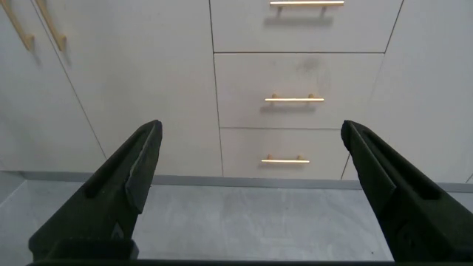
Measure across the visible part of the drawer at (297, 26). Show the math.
Actual span ≈ 40.9 cm
Edges: (212, 26), (393, 26)
Span in the image = 393 − 212 = 181 px
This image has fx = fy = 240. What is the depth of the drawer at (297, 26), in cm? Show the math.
Depth = focal length × actual span / span in the image = 240 × 40.9 / 181 = 54.2 cm
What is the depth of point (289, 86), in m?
0.639
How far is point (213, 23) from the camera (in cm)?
54.5
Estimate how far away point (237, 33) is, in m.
0.558
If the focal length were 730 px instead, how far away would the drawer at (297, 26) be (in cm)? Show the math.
Depth = focal length × actual span / span in the image = 730 × 40.9 / 181 = 165.0 cm
